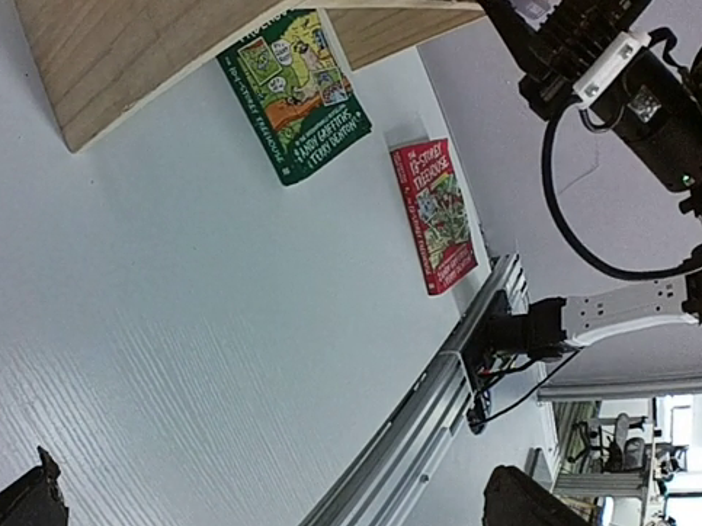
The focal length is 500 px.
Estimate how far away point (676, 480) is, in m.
3.04
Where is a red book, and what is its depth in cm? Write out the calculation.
Location: (426, 175)
Opposite edges: (418, 144), (455, 283)
Size in pixels = sqrt((455 - 418)^2 + (283 - 144)^2) = 144 px
True size: about 19.7 cm
Distance from the camera = focal length * true size / size in pixels = 500 * 19.7 / 144 = 68.4 cm
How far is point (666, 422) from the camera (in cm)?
360.7
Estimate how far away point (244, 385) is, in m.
0.40
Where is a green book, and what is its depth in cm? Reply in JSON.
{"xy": [294, 89], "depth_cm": 46.0}
